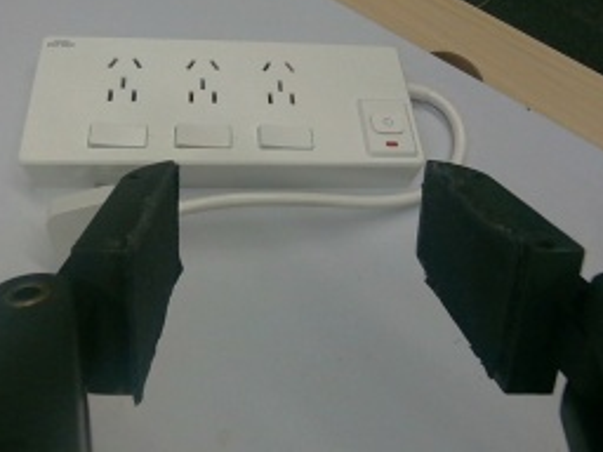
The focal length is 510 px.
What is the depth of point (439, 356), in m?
0.25
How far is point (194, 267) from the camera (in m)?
0.26
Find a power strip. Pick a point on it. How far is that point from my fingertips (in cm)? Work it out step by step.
Where the fingertips would meet: pixel (294, 198), depth ~ 11.2 cm
Power strip: pixel (269, 116), depth ~ 28.5 cm
Forward = object depth - fingertip depth = 28.5 - 11.2 = 17.3 cm
Right of the fingertips ~ 0.0 cm
Down from the fingertips ~ -3.6 cm
Straight-line distance = sqrt(forward**2 + right**2 + down**2) = sqrt(17.3**2 + 0.0**2 + (-3.6)**2) = 17.7 cm
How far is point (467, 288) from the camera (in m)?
0.08
